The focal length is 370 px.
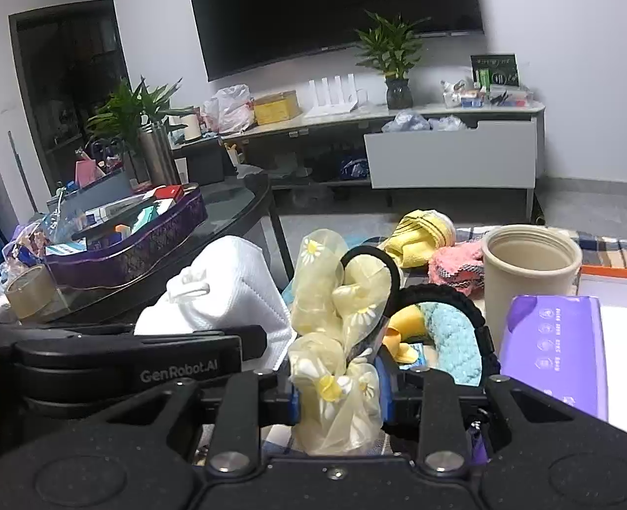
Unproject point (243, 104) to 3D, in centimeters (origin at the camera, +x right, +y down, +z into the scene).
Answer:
(-33.6, -70.4, 160.9)

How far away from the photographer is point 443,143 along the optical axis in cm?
113.9

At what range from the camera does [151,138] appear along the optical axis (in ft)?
2.455

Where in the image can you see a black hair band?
[369, 256]

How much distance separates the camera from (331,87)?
5.181ft

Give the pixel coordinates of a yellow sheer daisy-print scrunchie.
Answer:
[329,315]

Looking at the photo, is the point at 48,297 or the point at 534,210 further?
the point at 534,210

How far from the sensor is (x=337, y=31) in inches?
54.30

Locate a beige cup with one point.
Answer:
(530, 276)

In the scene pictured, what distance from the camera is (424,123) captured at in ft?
3.765

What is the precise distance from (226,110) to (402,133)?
2.780 feet

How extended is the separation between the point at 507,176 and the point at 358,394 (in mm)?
1230

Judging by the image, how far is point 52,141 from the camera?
8.415 ft

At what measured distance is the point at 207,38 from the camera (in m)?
1.657

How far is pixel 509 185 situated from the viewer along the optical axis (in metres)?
1.115

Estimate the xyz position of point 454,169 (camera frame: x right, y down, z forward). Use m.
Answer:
(0.476, -0.296, 1.171)

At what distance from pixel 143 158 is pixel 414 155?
86.8 cm

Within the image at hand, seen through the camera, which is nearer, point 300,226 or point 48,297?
point 48,297

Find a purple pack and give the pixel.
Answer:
(556,349)

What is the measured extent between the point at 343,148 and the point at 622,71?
130.1 cm

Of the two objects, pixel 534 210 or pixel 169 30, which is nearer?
pixel 534 210
